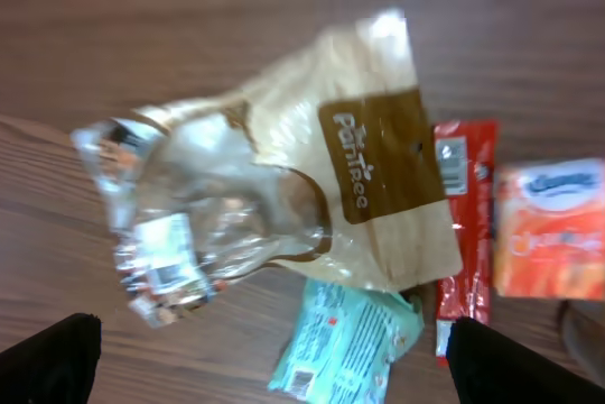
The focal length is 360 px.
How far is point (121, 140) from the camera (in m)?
0.250
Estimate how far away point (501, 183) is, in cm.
19.5
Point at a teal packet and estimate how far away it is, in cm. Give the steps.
Location: (360, 326)
Edges: (297, 326), (392, 361)
Size in pixels = √((392 - 297)² + (361 - 326)²) = 101 px
Physical size ≈ 6.3 cm
Distance = focal length · physical size / size in pixels = 360 · 6.3 / 101 = 22.5 cm
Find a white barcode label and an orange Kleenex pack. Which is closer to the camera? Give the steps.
White barcode label: pixel (452, 153), depth ≈ 20.9 cm
Orange Kleenex pack: pixel (559, 196), depth ≈ 18.4 cm
Comparison: 18.4 < 20.9
Closer to the camera: orange Kleenex pack
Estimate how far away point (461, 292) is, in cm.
22.1
